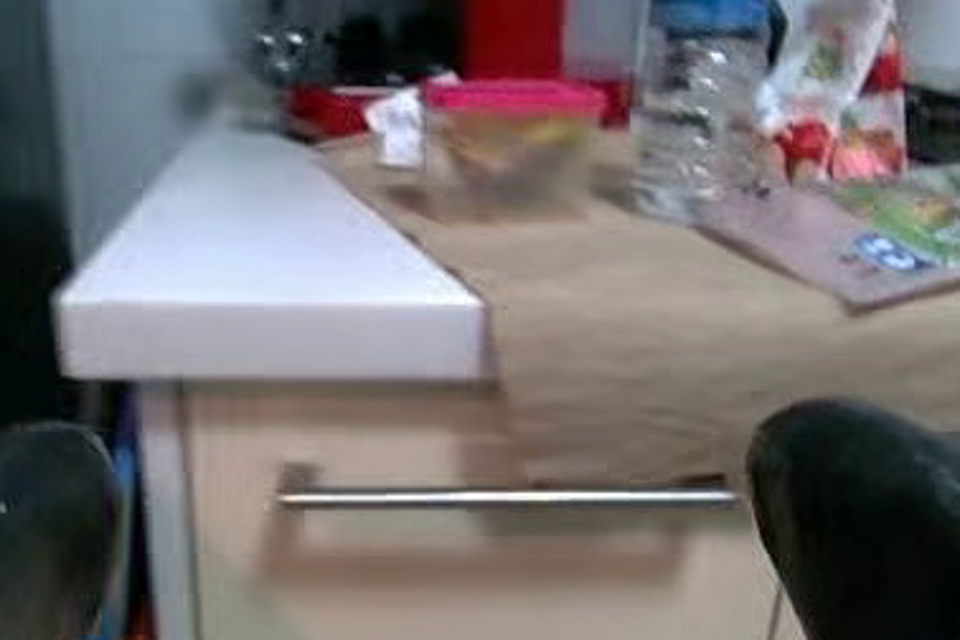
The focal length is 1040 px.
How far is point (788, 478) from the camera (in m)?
0.093
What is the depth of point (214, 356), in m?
0.415
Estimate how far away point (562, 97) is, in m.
0.502
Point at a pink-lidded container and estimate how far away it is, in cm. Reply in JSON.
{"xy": [506, 140], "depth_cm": 50.5}
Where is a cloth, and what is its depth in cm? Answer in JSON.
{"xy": [646, 344], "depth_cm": 39.9}
